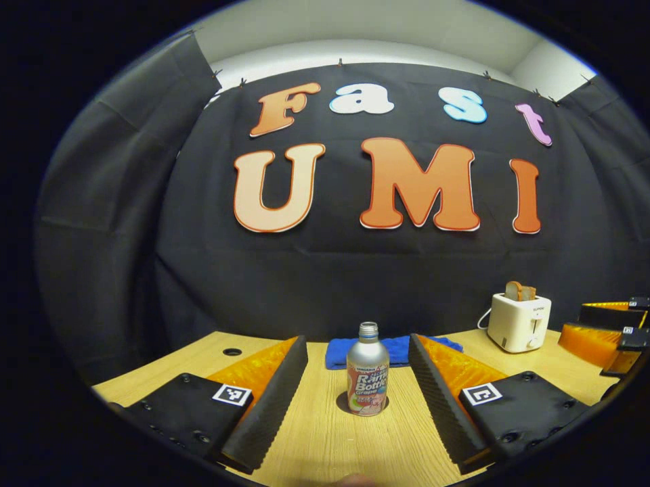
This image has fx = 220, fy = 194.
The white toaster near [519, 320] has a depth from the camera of 334 mm.
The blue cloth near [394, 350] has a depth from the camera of 442 mm.
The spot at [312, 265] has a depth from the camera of 595 mm.
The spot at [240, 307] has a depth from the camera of 624 mm.
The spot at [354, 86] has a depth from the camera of 646 mm.
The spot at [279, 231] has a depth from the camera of 608 mm.
